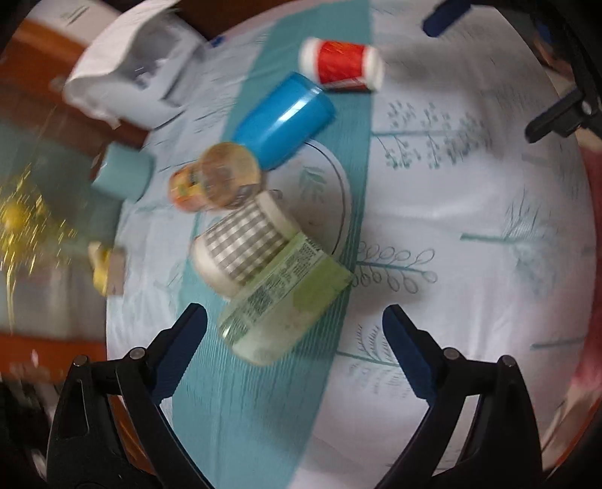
Out of point (444, 367) and point (205, 137), closest to the camera is point (444, 367).
The estimated depth of point (172, 274) from the camera is 34.0 cm.
Looking through the camera, point (343, 358) is about 19.5 cm away.
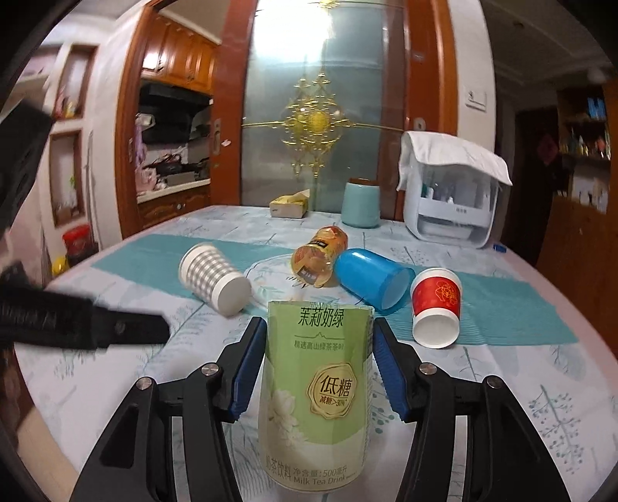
Out of point (128, 164) and point (343, 409), closest to the camera is point (343, 409).
The estimated depth of point (182, 228) from the camera is 63.7 cm.
Looking through the camera, point (199, 94) is about 175.3 cm away.
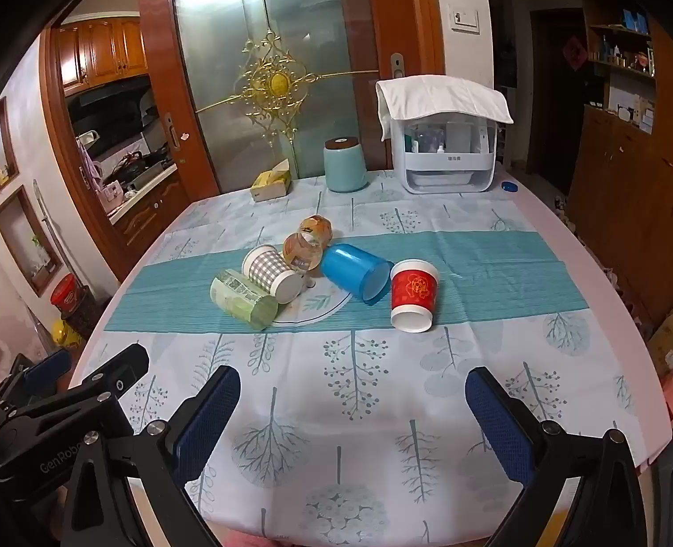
Out of point (175, 105) and point (281, 345), closest to the camera is point (281, 345).
The estimated depth of point (137, 171) from the camera is 150.8 cm.
Looking through the camera, point (344, 134) is about 84.3 cm away.
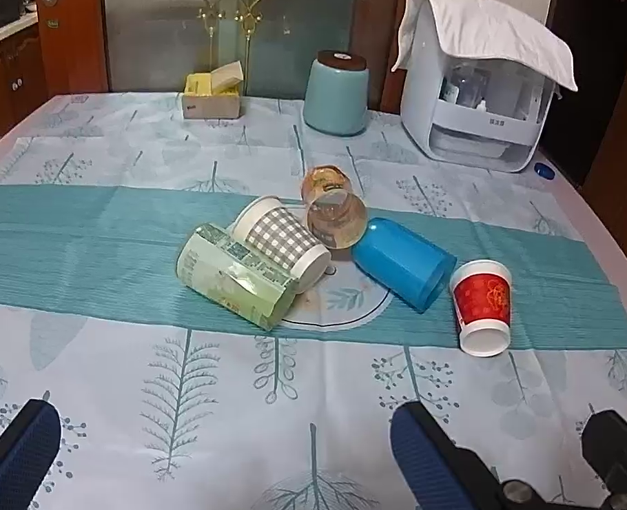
Out of point (153, 414) and point (148, 6), closest to the camera is point (153, 414).
The estimated depth of point (338, 94) from the camera is 73.1 cm.
Looking through the camera, point (407, 309) is about 47.1 cm away.
